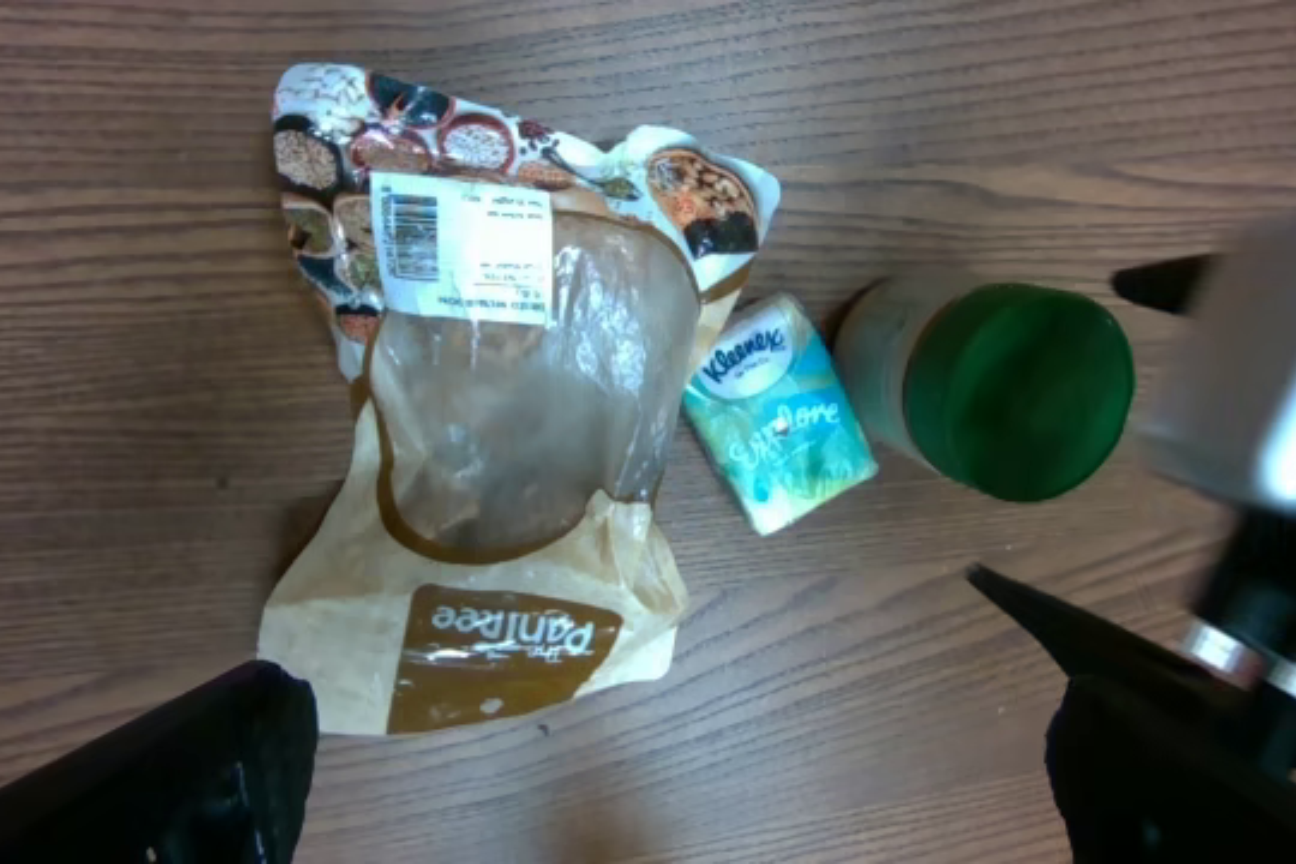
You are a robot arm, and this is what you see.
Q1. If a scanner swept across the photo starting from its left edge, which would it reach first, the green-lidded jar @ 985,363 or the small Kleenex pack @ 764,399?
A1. the small Kleenex pack

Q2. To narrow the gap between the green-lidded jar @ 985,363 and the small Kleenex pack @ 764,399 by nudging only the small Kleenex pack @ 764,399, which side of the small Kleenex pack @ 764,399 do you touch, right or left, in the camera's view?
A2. left

